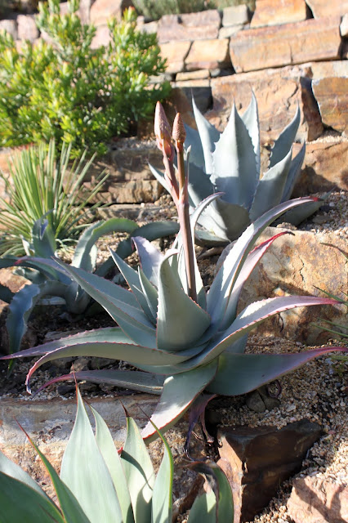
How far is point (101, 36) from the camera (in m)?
5.59
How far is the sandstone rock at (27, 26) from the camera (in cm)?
634.0
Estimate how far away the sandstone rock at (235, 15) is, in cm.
474.2
